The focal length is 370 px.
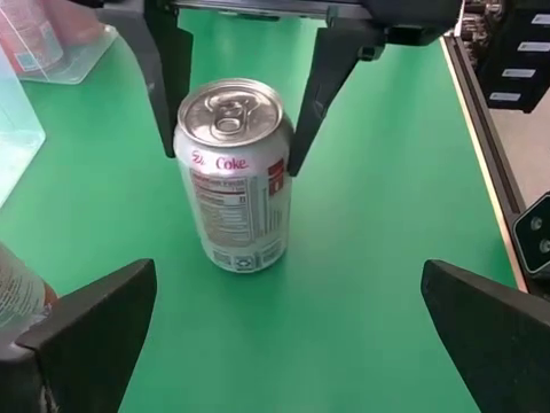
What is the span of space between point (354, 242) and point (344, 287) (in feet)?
0.133

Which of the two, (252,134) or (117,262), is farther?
(117,262)

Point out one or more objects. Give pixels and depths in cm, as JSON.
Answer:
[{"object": "can", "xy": [230, 172], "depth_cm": 18.7}]

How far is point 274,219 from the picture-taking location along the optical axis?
9.15 inches

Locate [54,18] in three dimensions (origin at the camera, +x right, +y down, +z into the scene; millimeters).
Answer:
(-242, -205, 393)

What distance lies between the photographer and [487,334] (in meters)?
0.083

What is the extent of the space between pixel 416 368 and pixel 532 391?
190 millimetres

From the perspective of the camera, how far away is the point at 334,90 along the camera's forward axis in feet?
0.582

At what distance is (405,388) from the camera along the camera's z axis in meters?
0.236

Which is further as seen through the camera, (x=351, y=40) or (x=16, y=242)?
(x=16, y=242)

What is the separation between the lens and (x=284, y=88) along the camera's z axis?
0.410 m

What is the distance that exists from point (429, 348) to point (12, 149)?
39.4 centimetres

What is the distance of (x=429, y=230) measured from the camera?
0.308m

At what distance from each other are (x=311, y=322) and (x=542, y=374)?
0.197 m

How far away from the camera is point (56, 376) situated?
0.060m

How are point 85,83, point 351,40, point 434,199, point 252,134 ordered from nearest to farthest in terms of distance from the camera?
point 351,40, point 252,134, point 434,199, point 85,83

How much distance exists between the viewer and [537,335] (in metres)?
0.071

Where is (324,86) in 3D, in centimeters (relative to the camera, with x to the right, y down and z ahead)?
(2.3, -5.7, 17.7)
